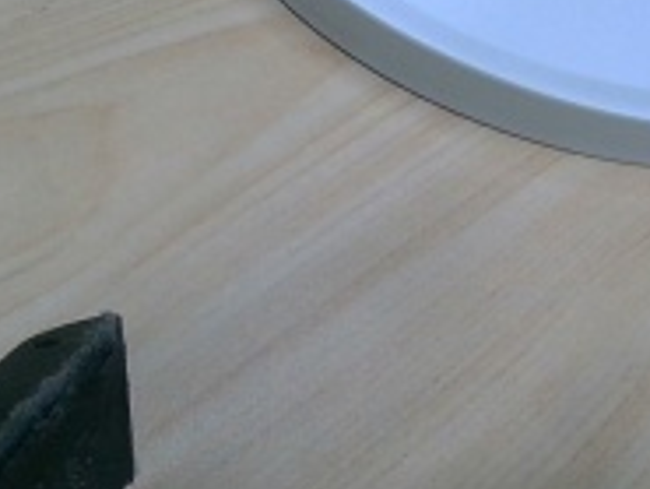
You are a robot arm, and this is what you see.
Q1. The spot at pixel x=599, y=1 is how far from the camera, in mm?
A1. 184

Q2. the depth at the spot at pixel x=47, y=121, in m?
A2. 0.159

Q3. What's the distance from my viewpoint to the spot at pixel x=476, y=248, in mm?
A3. 151

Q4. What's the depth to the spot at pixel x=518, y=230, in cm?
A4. 15.5

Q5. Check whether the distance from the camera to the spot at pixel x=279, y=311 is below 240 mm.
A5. yep

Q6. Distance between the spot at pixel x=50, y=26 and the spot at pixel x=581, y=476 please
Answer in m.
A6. 0.144

